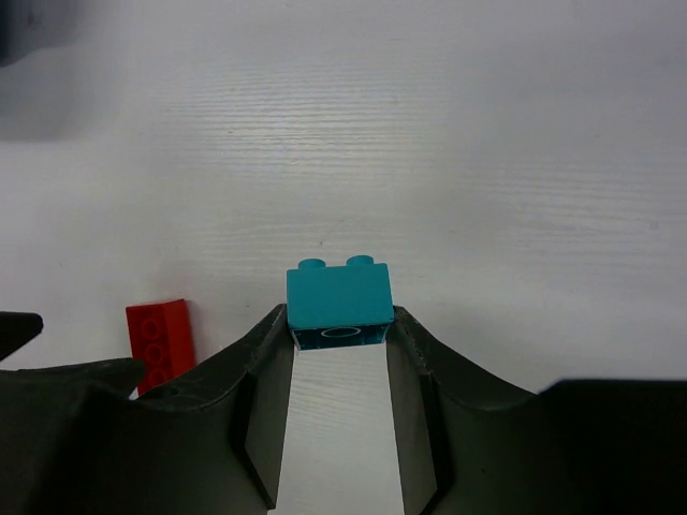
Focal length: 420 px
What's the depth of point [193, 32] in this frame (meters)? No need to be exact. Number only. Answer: 0.27
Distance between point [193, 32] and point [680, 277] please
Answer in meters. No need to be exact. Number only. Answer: 0.30
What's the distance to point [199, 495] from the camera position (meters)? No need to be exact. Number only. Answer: 0.06
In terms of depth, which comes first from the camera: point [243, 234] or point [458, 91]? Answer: point [458, 91]
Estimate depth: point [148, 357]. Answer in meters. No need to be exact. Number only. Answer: 0.26
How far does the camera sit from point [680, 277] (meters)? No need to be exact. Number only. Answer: 0.20
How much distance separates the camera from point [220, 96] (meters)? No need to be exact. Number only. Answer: 0.26
